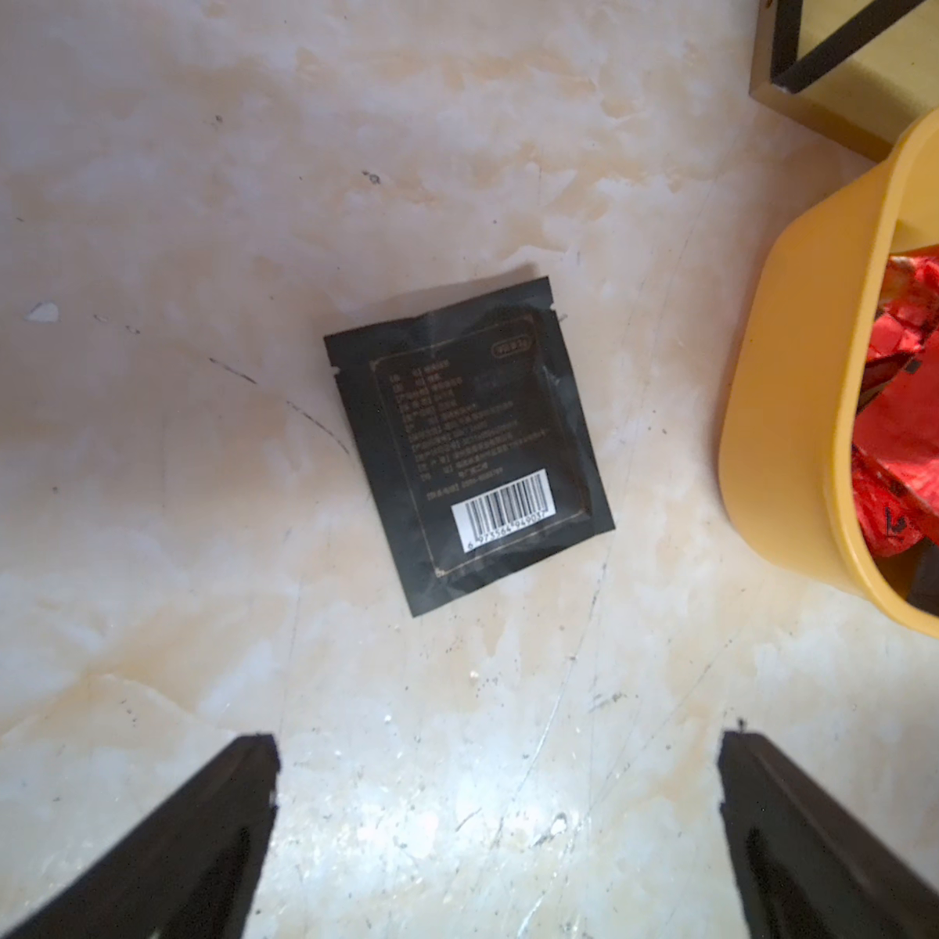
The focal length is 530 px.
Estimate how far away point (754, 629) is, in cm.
22.2
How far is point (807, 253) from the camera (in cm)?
18.6
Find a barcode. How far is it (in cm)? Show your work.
Location: (505, 510)
Endpoints: (458, 529), (550, 492)
Apparent size = √((550 - 458)² + (529 - 492)²) = 99 px
Physical size ≈ 3.5 cm
Distance from the camera = focal length · physical size / apparent size = 530 · 3.5 / 99 = 18.7 cm
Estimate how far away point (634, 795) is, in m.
0.20
